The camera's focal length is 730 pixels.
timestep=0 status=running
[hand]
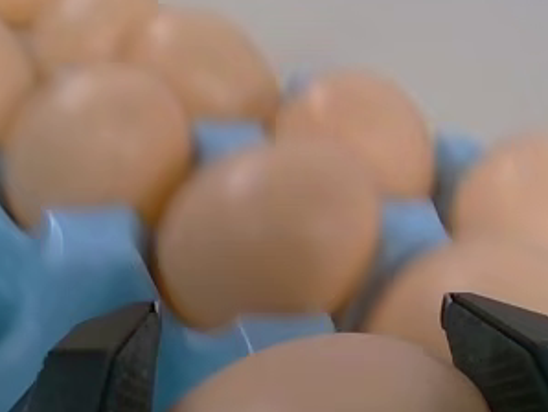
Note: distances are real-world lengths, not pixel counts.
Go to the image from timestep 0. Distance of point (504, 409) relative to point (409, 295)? 57 millimetres
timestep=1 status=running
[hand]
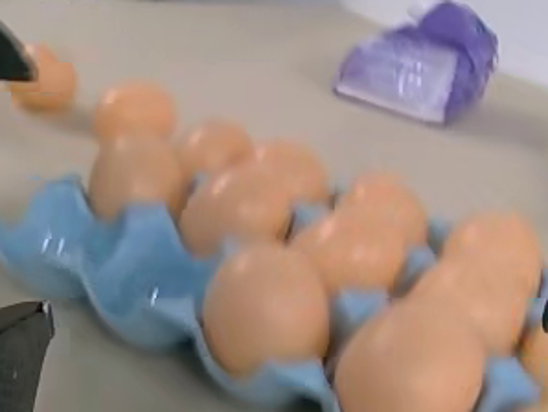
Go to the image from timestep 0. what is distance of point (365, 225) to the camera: 147 millimetres
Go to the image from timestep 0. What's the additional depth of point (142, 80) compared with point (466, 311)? 69 millimetres
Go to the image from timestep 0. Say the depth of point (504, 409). 80 millimetres
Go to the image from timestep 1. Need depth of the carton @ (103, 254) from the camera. 269 millimetres
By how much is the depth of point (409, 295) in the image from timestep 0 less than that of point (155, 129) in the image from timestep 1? 274 millimetres
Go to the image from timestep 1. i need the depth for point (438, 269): 258 millimetres
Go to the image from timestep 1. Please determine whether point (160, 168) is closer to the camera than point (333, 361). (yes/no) no
